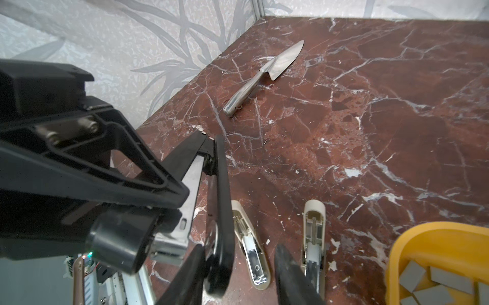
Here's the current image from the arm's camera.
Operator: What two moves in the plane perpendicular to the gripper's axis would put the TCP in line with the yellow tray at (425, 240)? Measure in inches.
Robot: 6.9 in right; 2.0 in down
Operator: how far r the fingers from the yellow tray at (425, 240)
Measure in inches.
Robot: 7.4 in
